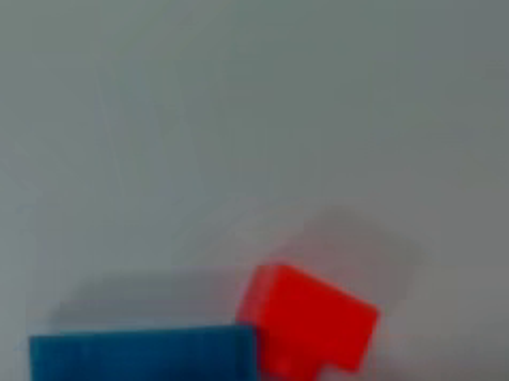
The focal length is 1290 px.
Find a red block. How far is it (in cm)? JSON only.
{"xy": [315, 326], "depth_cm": 17.9}
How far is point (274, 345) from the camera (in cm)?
18.3
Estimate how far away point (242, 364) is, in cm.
18.2
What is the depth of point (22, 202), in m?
0.192
